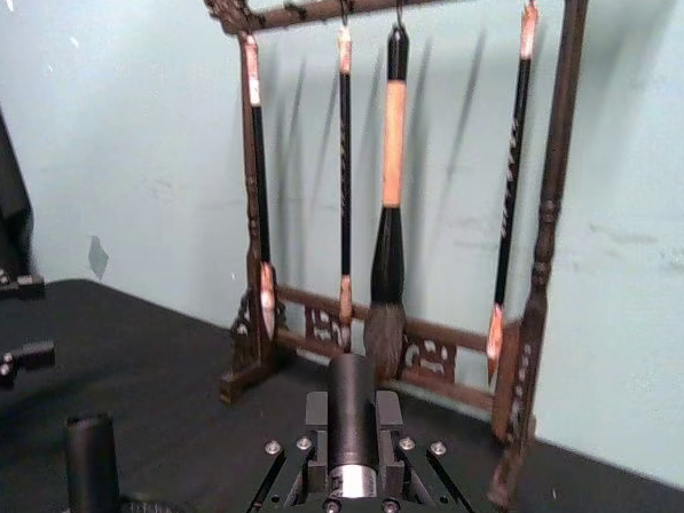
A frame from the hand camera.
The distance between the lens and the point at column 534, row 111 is 0.32 m.
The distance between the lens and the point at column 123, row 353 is 0.52 m.
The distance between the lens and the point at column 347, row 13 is 0.31 m.
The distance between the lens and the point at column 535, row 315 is 0.29 m.
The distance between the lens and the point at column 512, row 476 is 0.31 m.
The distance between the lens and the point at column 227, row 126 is 0.50 m.
